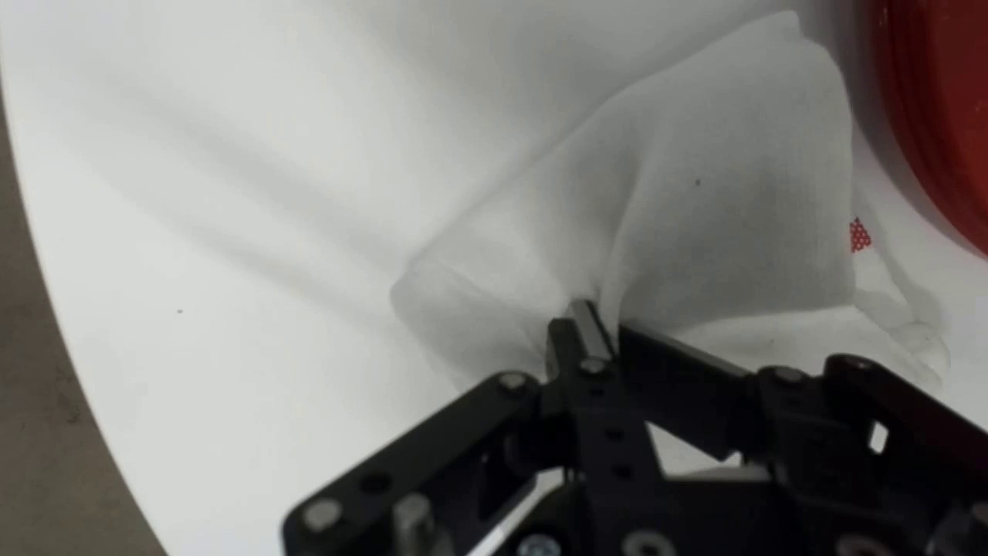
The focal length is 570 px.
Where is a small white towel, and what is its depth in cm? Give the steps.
Location: (677, 218)
Endpoints: (443, 357), (853, 201)
Apparent size = √((853 - 443)² + (357 - 201)²) = 439 px
Physical size ≈ 13.0 cm
Distance = focal length · physical size / apparent size = 570 · 13.0 / 439 = 16.9 cm
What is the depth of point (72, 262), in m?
0.193
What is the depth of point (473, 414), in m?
0.110
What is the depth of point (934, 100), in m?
0.155
